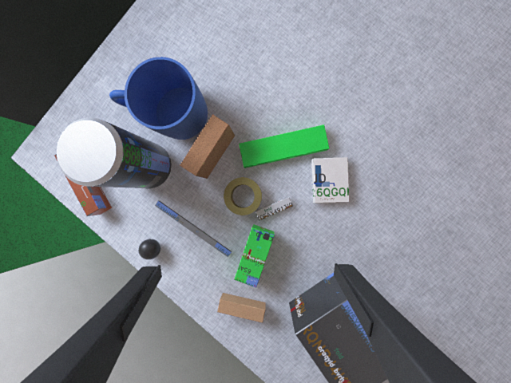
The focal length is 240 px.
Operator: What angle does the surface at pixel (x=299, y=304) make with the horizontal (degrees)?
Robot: 90
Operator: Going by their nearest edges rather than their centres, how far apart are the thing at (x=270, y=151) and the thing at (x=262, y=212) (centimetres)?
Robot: 5.2
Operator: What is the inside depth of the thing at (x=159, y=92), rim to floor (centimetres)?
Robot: 6.7
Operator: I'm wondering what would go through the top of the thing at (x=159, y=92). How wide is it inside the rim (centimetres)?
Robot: 7.8
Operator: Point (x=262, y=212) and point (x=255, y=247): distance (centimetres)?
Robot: 5.0
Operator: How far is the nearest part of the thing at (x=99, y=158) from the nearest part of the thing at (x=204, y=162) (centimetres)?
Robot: 3.1
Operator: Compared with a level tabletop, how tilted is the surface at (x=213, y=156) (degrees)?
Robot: 90
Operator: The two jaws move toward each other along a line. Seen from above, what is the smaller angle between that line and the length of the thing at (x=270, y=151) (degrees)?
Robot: 12
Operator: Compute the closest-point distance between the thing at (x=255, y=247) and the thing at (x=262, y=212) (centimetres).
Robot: 0.8
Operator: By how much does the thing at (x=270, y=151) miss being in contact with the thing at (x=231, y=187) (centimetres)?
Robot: 1.4
